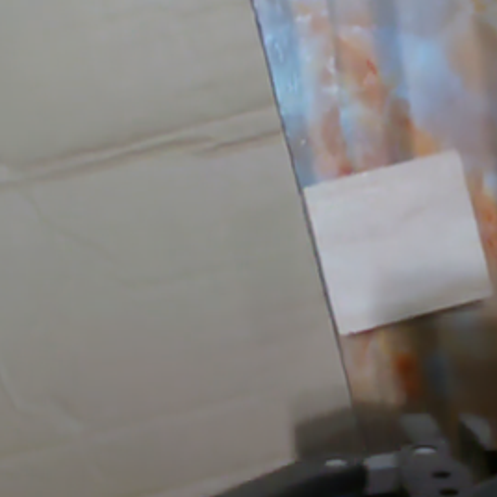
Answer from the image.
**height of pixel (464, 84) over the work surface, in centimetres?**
It's 0.0 centimetres up.

